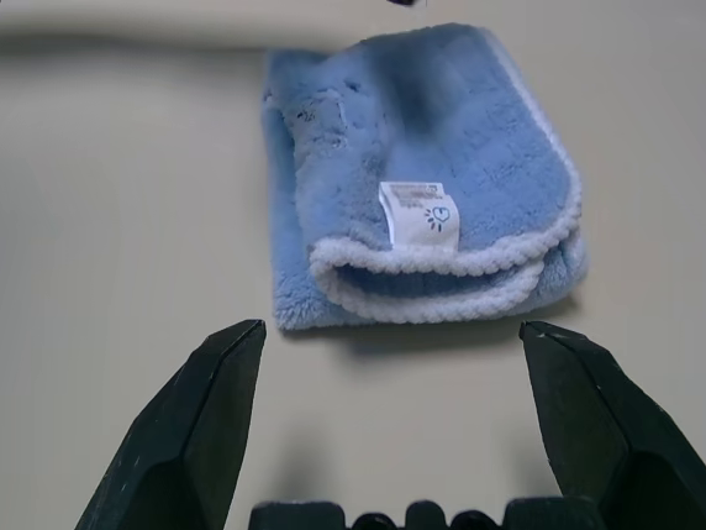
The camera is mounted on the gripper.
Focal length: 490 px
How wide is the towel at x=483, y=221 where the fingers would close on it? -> 12 cm
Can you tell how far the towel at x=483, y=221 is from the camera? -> 18 cm
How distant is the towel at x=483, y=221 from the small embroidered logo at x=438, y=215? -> 2 cm
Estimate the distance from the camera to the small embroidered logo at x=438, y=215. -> 18 cm
